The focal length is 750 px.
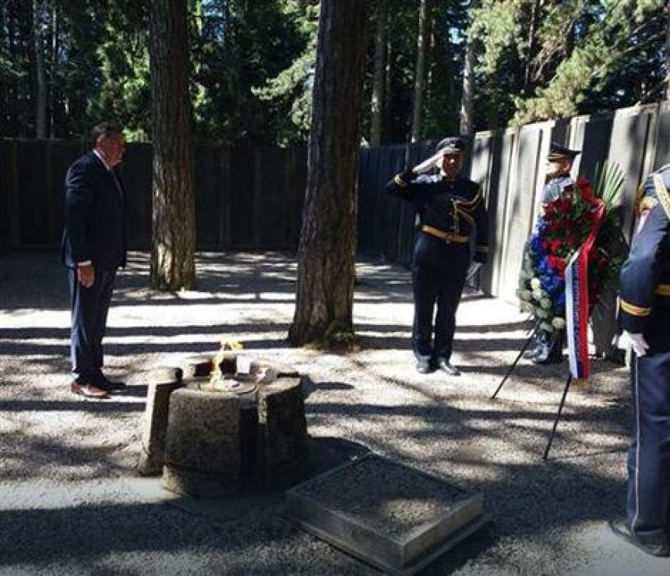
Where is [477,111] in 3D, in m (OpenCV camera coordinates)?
(6.01, -7.44, 31.50)

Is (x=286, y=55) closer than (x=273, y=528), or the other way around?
(x=273, y=528)

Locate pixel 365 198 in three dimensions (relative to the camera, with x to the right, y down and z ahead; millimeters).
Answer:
(618, -1799, 14969)

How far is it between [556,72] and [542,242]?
20.6 meters

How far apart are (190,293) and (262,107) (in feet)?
54.6

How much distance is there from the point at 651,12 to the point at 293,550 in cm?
2069

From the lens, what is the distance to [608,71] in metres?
21.7

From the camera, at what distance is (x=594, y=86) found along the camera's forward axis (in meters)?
24.8

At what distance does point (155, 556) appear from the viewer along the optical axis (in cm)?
317

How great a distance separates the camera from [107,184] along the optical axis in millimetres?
5109

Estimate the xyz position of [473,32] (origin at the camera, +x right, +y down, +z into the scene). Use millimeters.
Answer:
(4233, -7822, 22812)

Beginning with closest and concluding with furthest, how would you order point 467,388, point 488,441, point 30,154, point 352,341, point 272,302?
point 488,441 < point 467,388 < point 352,341 < point 272,302 < point 30,154

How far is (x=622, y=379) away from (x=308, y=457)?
3153 mm

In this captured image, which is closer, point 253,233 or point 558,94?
point 253,233

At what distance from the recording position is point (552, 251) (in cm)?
534

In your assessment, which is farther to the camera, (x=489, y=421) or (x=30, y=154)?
(x=30, y=154)

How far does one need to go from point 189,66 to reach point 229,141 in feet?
48.4

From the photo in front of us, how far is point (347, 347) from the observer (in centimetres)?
682

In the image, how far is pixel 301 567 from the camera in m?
3.13

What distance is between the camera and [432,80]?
30.4 m

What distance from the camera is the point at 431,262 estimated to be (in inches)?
236

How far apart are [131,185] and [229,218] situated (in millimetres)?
1938

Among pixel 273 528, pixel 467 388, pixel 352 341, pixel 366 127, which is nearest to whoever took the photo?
pixel 273 528
